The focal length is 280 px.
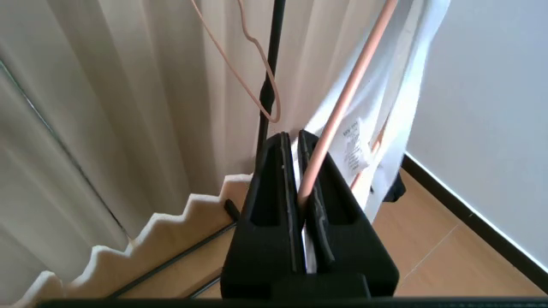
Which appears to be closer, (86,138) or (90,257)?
(86,138)

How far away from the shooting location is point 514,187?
1306mm

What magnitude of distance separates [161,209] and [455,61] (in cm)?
154.0

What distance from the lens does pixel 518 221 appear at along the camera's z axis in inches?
52.89

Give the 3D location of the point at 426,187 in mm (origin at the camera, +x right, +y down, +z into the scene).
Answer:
(1001, 213, 1772)

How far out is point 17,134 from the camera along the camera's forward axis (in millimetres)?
633

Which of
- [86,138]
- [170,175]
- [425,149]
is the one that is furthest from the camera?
[425,149]

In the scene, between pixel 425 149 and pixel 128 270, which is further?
pixel 425 149

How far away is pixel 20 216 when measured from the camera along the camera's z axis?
782mm

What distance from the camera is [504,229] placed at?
4.660 ft

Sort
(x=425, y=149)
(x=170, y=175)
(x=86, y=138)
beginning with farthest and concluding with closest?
(x=425, y=149)
(x=170, y=175)
(x=86, y=138)

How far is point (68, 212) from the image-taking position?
89.2 centimetres

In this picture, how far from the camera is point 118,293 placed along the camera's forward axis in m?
1.040

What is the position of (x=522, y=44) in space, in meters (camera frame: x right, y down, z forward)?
(0.994, -0.437, 1.085)

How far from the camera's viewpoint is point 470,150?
1.440 meters

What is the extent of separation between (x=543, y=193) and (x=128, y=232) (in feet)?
5.853

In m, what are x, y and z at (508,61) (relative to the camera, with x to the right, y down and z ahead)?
(0.992, -0.392, 1.147)

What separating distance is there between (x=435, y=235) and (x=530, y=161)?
1.816ft

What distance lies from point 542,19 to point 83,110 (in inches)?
60.87

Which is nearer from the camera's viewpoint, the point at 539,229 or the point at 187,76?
the point at 187,76

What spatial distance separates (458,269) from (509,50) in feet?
3.341

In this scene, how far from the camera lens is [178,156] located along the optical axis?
3.270 ft

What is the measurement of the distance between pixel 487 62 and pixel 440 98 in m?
0.298
